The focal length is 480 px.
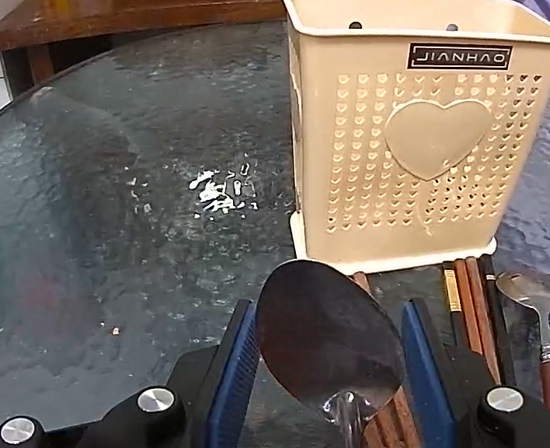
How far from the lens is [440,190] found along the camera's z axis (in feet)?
0.825

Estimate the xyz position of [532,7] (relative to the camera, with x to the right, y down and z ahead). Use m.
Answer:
(0.447, -0.379, 0.686)

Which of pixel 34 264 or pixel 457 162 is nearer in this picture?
pixel 457 162

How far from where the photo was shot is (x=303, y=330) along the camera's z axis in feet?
0.474

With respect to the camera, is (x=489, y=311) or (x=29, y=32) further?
(x=29, y=32)

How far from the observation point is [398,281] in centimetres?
28.3

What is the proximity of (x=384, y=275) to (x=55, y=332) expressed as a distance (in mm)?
204

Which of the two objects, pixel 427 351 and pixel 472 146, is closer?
pixel 427 351

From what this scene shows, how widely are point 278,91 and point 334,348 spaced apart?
38.3cm

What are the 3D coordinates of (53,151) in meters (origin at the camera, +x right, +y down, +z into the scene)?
(-0.207, -0.063, 0.405)

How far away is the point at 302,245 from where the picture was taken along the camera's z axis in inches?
11.88

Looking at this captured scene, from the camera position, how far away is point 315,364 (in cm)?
13.8

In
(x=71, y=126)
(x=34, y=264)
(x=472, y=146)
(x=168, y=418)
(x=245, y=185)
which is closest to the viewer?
(x=168, y=418)

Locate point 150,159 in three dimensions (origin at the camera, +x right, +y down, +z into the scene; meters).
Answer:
(-0.106, -0.053, 0.390)

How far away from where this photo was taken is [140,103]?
46.8 centimetres

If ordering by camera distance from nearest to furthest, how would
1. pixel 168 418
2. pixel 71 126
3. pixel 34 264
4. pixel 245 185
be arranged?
pixel 168 418 < pixel 34 264 < pixel 245 185 < pixel 71 126

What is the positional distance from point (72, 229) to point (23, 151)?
0.461 feet

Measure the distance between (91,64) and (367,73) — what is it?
1.543 ft

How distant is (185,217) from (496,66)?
22.6cm

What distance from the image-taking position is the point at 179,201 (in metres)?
0.347

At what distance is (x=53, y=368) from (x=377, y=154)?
0.212 m

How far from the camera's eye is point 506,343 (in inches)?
9.34

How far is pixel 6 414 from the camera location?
0.711 ft
